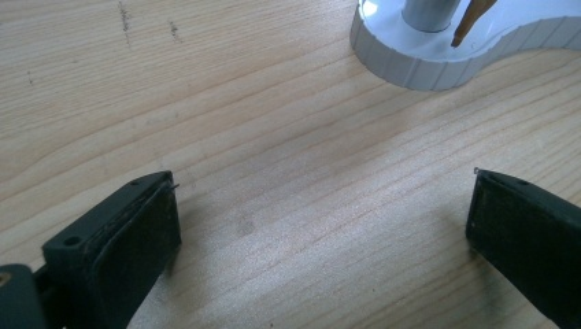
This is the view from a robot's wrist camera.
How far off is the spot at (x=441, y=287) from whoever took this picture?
8.7 cm.

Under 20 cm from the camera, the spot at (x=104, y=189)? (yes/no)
Yes.

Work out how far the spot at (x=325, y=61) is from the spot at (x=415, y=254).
8.3 cm.

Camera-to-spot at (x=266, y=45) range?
13.0 cm.

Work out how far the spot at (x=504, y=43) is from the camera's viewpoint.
11.8 cm.

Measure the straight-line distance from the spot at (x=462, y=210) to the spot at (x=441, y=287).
2.6 cm.

